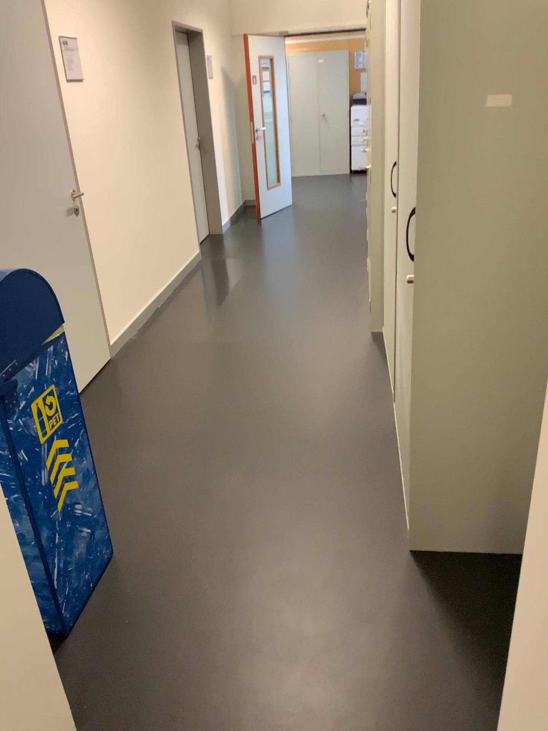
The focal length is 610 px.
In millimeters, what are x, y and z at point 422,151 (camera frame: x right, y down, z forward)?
(386, -532, 1563)

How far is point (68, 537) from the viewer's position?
6.01ft

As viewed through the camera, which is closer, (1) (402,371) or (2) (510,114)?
(2) (510,114)

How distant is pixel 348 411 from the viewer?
3010 mm

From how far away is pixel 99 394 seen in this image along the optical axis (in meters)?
3.37

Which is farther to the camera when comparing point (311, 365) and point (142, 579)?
point (311, 365)

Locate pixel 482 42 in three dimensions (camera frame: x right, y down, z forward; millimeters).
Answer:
(499, -749, 1443)

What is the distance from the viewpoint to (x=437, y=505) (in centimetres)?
202

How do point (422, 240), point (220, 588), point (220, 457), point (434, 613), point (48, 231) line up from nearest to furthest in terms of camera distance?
point (422, 240) < point (434, 613) < point (220, 588) < point (220, 457) < point (48, 231)

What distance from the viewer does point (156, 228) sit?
467 centimetres

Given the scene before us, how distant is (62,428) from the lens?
1815 mm

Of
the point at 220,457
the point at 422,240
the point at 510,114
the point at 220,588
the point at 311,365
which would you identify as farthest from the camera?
the point at 311,365

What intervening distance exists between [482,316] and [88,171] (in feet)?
8.52

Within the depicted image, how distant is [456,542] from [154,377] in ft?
6.65

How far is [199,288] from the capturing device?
4996mm

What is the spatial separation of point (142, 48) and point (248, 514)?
3627 millimetres

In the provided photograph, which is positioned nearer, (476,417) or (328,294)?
(476,417)

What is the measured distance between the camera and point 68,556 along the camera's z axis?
183 cm

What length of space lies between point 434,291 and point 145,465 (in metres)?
1.54

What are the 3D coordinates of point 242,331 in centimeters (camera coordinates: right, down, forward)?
(-20, -18, 408)

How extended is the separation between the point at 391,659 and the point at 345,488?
81 cm

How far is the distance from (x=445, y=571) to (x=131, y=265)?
2.95 meters

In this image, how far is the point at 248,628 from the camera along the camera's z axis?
5.99 ft
